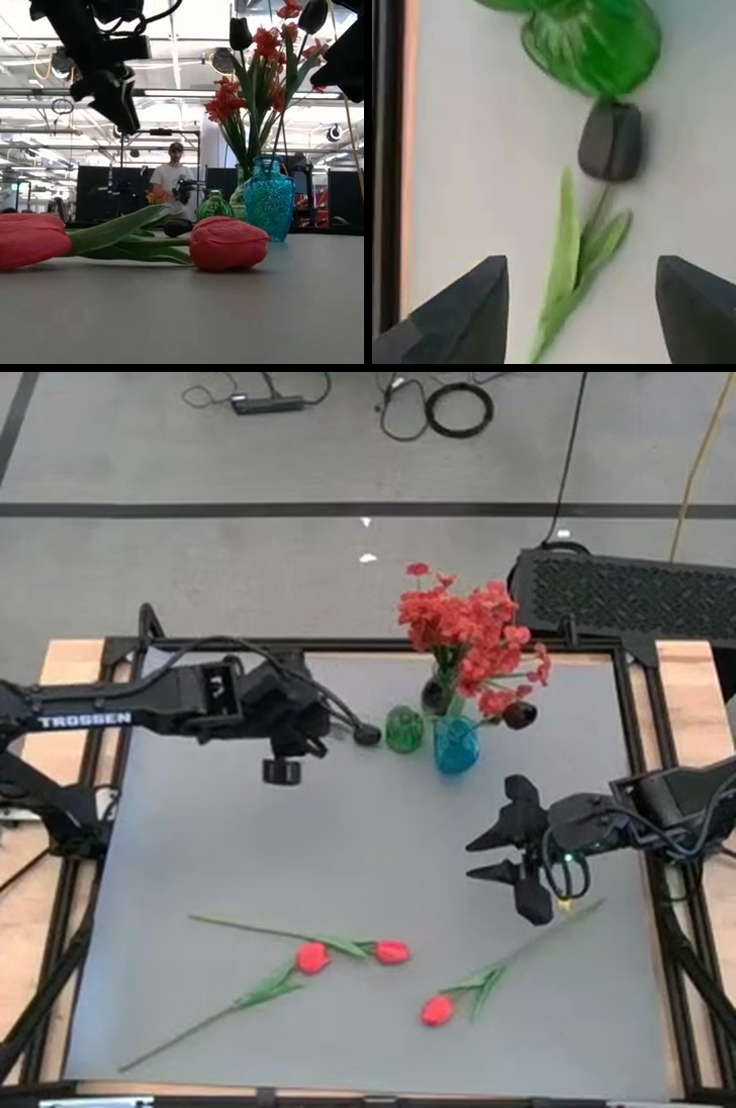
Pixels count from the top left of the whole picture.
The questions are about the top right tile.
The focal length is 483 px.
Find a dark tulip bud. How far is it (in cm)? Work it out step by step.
Location: (611, 140)
Edges: (608, 181), (615, 102)
Size in pixels = sqrt((615 - 608)**2 + (181 - 102)**2) = 79 px
Real size ~ 4.4 cm
Distance = focal length * real size / size in pixels = 483 * 4.4 / 79 = 26.9 cm
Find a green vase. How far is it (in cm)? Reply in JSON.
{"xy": [589, 18], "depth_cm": 24.0}
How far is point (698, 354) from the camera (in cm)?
8.8
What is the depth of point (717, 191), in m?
0.261
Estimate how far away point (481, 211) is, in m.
0.333
